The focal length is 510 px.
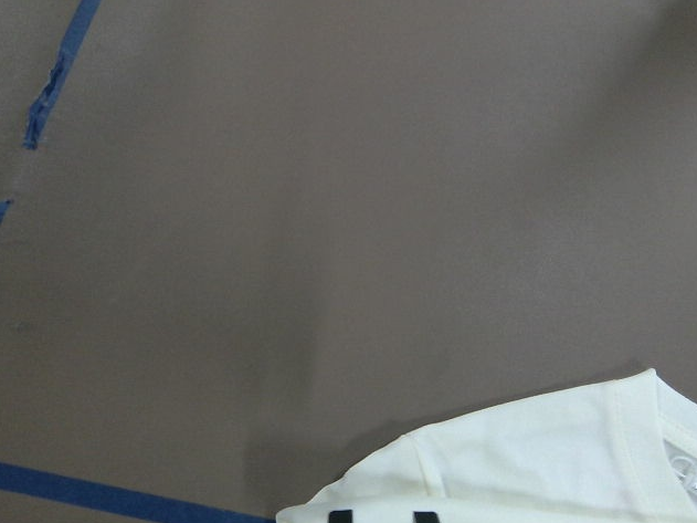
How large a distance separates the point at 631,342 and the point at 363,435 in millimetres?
148

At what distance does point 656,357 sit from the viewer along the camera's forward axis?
0.265 meters

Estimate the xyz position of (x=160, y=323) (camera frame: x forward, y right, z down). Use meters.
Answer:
(0.235, -0.086, 0.028)

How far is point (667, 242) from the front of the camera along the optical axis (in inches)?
11.25

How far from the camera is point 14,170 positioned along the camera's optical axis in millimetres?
247

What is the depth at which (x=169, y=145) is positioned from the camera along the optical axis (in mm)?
262

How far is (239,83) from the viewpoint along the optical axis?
0.277 meters

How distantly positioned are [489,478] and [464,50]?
234 mm

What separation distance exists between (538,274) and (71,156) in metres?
0.244

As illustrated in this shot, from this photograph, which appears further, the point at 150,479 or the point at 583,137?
the point at 583,137

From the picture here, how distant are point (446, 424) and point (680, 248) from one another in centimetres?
16.9

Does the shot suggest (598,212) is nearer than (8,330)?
No

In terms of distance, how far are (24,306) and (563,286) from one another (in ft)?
0.856

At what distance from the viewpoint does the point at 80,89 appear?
0.264 meters

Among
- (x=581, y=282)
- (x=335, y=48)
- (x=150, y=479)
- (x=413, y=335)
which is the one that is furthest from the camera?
(x=335, y=48)

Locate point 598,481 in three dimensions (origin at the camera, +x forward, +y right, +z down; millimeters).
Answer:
(240, 118, 104)

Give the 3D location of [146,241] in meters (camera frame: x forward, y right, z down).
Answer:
(0.246, -0.097, -0.009)

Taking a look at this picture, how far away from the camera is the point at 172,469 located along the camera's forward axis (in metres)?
0.219

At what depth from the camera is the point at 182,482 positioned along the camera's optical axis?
0.218m

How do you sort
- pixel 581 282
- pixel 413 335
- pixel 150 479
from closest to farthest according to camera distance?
pixel 150 479, pixel 413 335, pixel 581 282

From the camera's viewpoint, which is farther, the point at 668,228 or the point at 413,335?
the point at 668,228

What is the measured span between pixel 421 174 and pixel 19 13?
0.230 m

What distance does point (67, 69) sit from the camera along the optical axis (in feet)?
0.874
